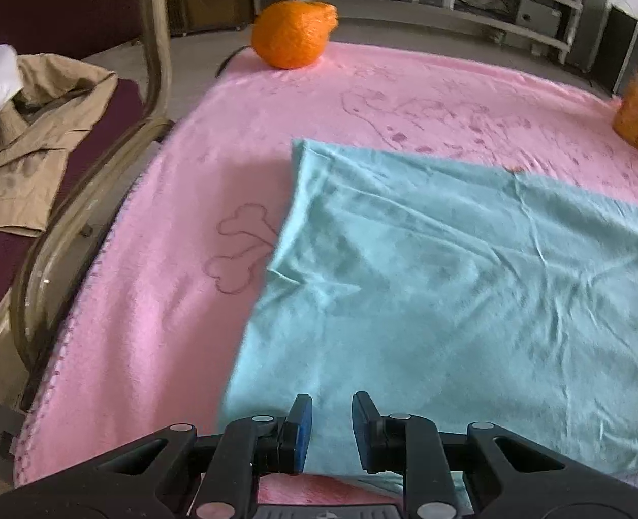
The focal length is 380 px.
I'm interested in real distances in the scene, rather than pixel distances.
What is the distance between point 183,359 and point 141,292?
2.29 inches

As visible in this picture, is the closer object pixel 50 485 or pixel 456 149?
pixel 50 485

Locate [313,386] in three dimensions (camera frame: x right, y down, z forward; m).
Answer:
(-0.003, 0.058, 0.167)

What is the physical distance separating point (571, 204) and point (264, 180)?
24.7cm

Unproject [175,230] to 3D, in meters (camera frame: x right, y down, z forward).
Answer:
(-0.099, -0.022, 0.250)

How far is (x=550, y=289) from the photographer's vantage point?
21.0 cm

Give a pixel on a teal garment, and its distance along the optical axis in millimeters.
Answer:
(478, 284), 210 millimeters

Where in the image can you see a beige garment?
[30, 131]

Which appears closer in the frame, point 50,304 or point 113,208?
point 50,304

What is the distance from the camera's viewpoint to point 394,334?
186mm

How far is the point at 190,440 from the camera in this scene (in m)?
0.083

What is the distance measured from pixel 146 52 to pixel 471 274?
42.1 centimetres

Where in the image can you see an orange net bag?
(294, 34)

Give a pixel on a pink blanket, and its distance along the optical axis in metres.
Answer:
(162, 258), 0.233 metres

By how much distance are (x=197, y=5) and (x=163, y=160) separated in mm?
2062

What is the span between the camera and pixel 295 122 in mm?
344

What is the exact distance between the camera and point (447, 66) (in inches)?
18.60

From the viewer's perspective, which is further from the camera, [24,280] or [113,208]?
[113,208]

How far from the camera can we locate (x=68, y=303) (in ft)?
0.718

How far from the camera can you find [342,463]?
14.7 centimetres

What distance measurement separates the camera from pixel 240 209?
263 millimetres
